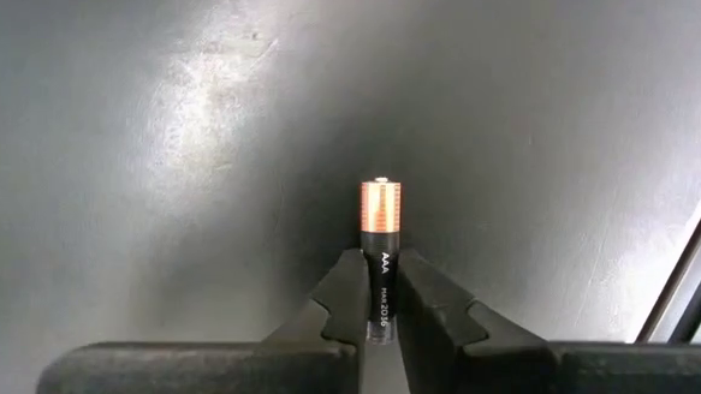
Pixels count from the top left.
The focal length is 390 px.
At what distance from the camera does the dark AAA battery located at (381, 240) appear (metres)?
0.098 metres
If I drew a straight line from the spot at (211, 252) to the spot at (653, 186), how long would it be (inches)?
4.9 inches
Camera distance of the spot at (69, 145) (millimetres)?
97 millimetres
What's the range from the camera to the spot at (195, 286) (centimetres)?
10.3 centimetres
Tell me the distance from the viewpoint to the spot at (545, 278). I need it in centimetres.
11.1 centimetres
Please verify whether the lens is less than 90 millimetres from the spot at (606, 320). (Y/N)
N
